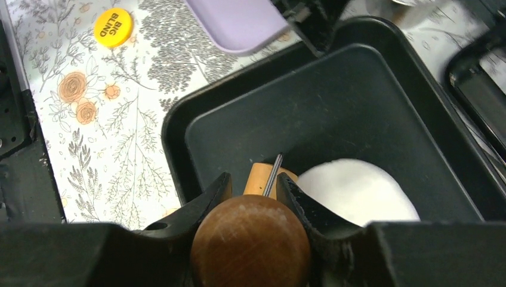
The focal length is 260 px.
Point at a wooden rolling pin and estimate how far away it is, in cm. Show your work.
Location: (250, 247)
Edges: (200, 225), (301, 225)
Apparent size = 301 - 200 = 101 px
True size ≈ 2.8 cm
Depth = focal length * true size / apparent size = 260 * 2.8 / 101 = 7.2 cm
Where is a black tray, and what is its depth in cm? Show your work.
Location: (354, 104)
Edges: (177, 103), (462, 123)
Apparent size = sqrt((462 - 177)^2 + (123 - 103)^2) = 286 px
True size ≈ 24.6 cm
Depth = focal length * true size / apparent size = 260 * 24.6 / 286 = 22.4 cm
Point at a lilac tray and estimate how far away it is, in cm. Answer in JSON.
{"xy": [243, 23], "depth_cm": 28.1}
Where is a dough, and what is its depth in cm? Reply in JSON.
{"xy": [346, 183], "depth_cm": 21.9}
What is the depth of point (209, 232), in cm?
6.9
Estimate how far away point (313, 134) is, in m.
0.245
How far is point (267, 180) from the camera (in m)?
0.199
